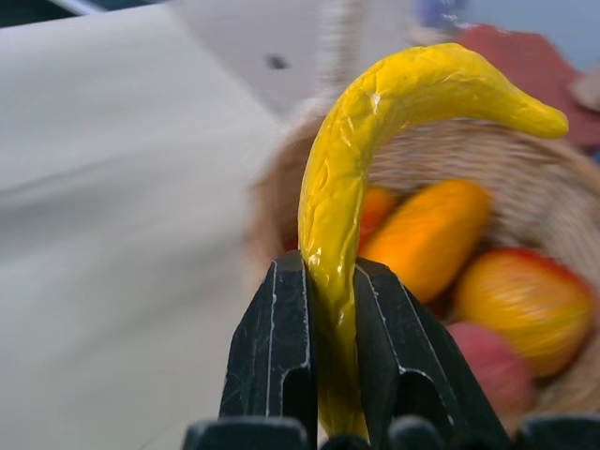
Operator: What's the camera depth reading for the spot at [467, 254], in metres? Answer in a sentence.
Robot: The distance from the camera to the spot at [467, 254] is 0.228m.
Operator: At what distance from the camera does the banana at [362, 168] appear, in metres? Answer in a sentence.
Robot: From the viewpoint of this photo, the banana at [362, 168] is 0.092m away.
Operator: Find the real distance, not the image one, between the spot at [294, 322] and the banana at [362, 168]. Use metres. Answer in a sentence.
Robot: The distance separating the spot at [294, 322] and the banana at [362, 168] is roughly 0.044m.
